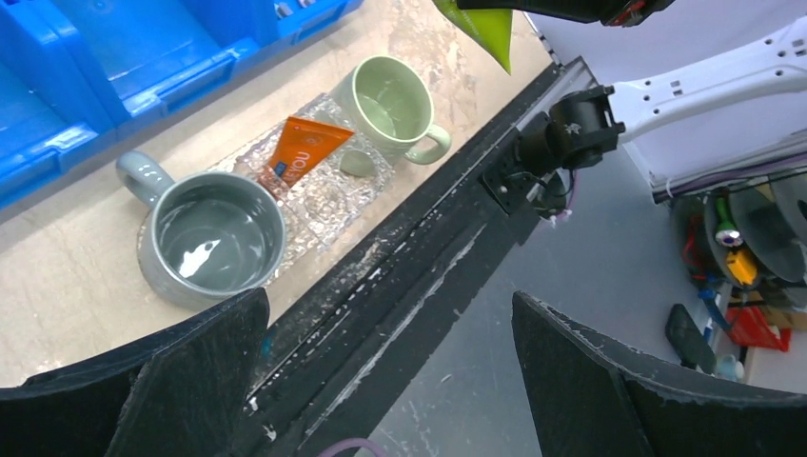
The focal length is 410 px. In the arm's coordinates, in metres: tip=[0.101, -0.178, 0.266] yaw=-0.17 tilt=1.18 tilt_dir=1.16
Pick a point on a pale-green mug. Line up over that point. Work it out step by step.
Pale-green mug: at (382, 97)
Where the gripper would land: (250, 325)
Offset right in the image ≈ 0.103 m
Offset up in the image ≈ 0.244 m
Image right, in the arm's axes = (cos(yaw), sin(yaw)) = (cos(-0.17), sin(-0.17)) = (0.986, -0.169)
Image up, in the arm's axes = (-sin(yaw), cos(yaw)) = (0.169, 0.986)
Move = offset right × image right + offset up × image up = 0.103 × (0.986, -0.169) + 0.244 × (0.169, 0.986) = (0.143, 0.223) m
New position = tip + move = (0.101, -0.178) + (0.143, 0.223) = (0.244, 0.045) m
Distance to move = √(0.143² + 0.223²) = 0.265 m
Lined up already (within 0.02 m)? 0.265 ≥ 0.02, so no
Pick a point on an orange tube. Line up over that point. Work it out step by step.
Orange tube: at (312, 138)
Where the gripper would land: (250, 325)
Offset right in the image ≈ 0.003 m
Offset up in the image ≈ 0.122 m
Image right, in the arm's axes = (cos(yaw), sin(yaw)) = (cos(-0.17), sin(-0.17)) = (0.986, -0.169)
Image up, in the arm's axes = (-sin(yaw), cos(yaw)) = (0.169, 0.986)
Move = offset right × image right + offset up × image up = 0.003 × (0.986, -0.169) + 0.122 × (0.169, 0.986) = (0.024, 0.120) m
New position = tip + move = (0.101, -0.178) + (0.024, 0.120) = (0.125, -0.058) m
Distance to move = √(0.024² + 0.120²) = 0.122 m
Lined up already (within 0.02 m)? 0.122 ≥ 0.02, so no
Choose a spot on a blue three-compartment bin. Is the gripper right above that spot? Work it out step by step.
Blue three-compartment bin: at (152, 67)
Where the gripper would land: (250, 325)
Offset right in the image ≈ -0.109 m
Offset up in the image ≈ 0.224 m
Image right, in the arm's axes = (cos(yaw), sin(yaw)) = (cos(-0.17), sin(-0.17)) = (0.986, -0.169)
Image up, in the arm's axes = (-sin(yaw), cos(yaw)) = (0.169, 0.986)
Move = offset right × image right + offset up × image up = -0.109 × (0.986, -0.169) + 0.224 × (0.169, 0.986) = (-0.070, 0.239) m
New position = tip + move = (0.101, -0.178) + (-0.070, 0.239) = (0.031, 0.061) m
Distance to move = √((-0.070)² + 0.239²) = 0.249 m
Lined up (within 0.02 m)? 0.249 ≥ 0.02, so no
